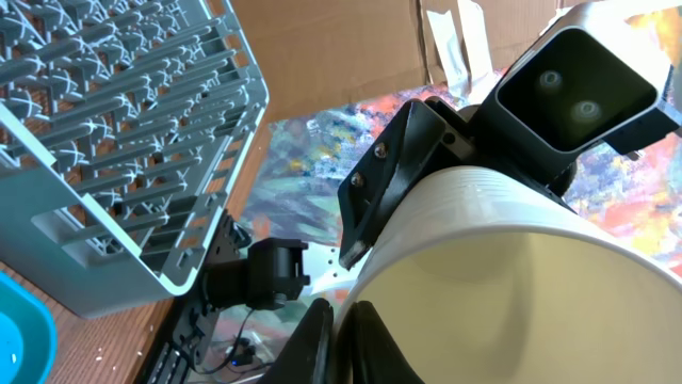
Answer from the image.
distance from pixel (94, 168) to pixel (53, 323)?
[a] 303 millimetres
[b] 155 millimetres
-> [b]
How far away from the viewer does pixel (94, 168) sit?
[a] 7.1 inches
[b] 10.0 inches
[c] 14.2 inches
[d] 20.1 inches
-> [c]
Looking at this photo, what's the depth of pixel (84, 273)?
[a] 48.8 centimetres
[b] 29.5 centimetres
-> [b]
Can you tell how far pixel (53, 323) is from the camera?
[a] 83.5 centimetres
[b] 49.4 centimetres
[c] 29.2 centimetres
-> [c]
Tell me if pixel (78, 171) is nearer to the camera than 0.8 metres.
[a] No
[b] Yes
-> [b]
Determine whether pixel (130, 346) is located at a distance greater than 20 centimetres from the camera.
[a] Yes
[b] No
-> [a]
